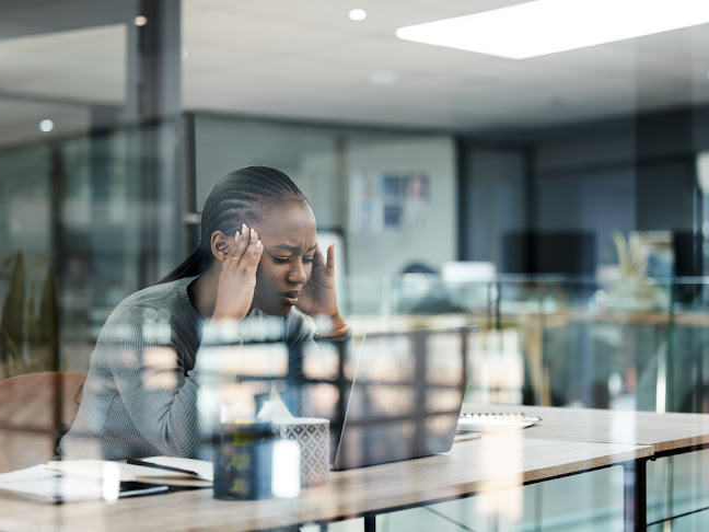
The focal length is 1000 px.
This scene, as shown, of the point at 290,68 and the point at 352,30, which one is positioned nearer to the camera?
the point at 352,30

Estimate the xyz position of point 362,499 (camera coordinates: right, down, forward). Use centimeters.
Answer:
(1, 25, 107)

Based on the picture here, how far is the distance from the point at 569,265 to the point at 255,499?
6465 mm

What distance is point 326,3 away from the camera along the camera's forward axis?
3.20 meters

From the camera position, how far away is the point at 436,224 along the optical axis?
24.3 feet

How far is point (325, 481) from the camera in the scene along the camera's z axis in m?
1.13

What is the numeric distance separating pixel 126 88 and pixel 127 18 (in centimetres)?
28

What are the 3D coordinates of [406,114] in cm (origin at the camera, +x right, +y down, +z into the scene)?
(33, -96, 636)

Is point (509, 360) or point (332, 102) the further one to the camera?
point (332, 102)

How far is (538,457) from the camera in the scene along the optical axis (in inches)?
51.6

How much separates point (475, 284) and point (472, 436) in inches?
107

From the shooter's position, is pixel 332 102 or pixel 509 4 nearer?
pixel 509 4

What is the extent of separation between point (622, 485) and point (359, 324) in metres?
3.00

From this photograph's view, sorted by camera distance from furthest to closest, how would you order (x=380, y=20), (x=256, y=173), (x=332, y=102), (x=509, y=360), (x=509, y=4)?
(x=332, y=102)
(x=509, y=360)
(x=380, y=20)
(x=509, y=4)
(x=256, y=173)

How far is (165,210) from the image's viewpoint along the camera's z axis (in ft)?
9.42

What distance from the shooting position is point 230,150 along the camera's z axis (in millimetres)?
3744

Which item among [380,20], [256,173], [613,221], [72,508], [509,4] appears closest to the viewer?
[72,508]

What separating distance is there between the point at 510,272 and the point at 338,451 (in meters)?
6.36

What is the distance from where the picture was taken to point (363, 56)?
4324mm

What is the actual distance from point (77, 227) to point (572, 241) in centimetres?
462

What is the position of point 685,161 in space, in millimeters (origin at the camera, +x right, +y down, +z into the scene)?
(2041, -644, 6185)

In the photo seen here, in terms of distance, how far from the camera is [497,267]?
7.49 meters

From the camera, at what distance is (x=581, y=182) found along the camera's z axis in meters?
7.24
